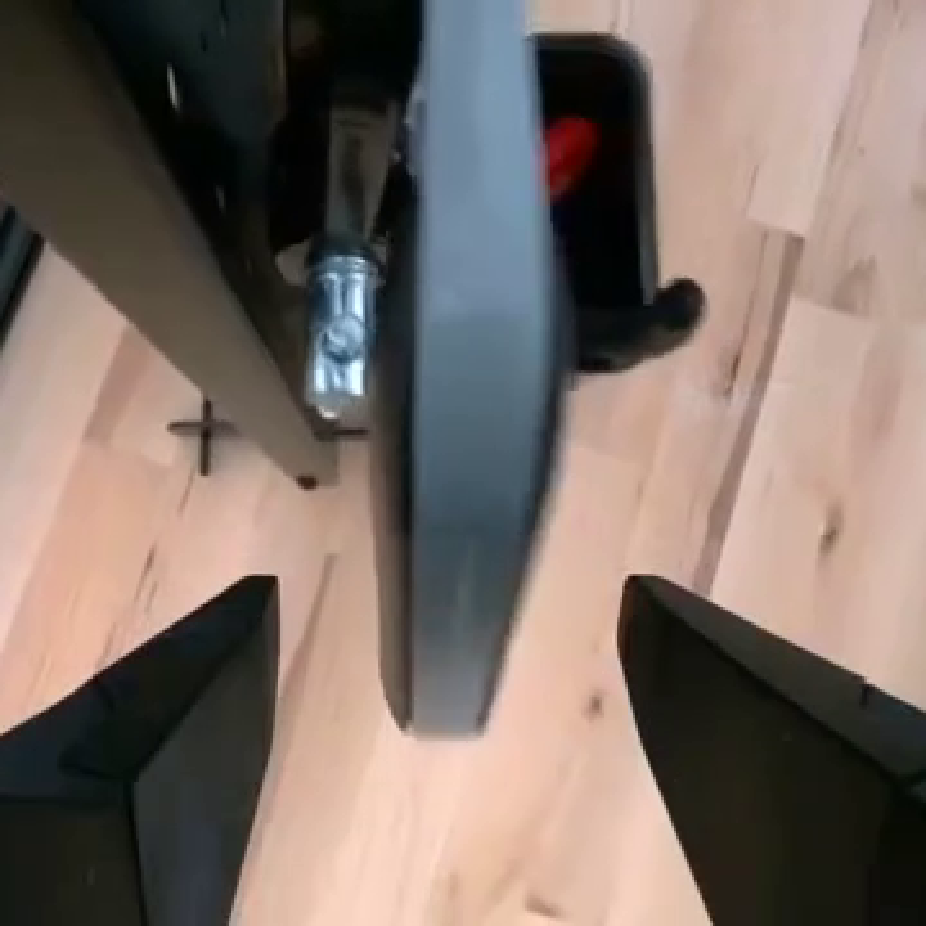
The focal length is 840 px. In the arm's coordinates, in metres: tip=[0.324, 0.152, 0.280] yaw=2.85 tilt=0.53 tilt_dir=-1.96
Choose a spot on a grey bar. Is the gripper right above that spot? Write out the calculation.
Grey bar: at (461, 387)
Where the gripper would land: (385, 622)
Gap right in the image ≈ -0.006 m (as if seen from straight overhead; perspective puts the point's pixel right of the landing spot)
Gap up in the image ≈ 0.018 m
Image right, in the arm's axes = (cos(yaw), sin(yaw)) = (cos(2.85), sin(2.85)) = (-0.958, 0.287)
Image up, in the arm's axes = (-sin(yaw), cos(yaw)) = (-0.287, -0.958)
Move = gap right × image right + gap up × image up = -0.006 × (-0.958, 0.287) + 0.018 × (-0.287, -0.958) = (0.001, -0.019) m
Goal = tip + move = (0.324, 0.152) + (0.001, -0.019) = (0.325, 0.133) m
Distance to move = √(0.001² + (-0.019)²) = 0.019 m
Lined up (within 0.02 m)? 0.019 < 0.02, so yes
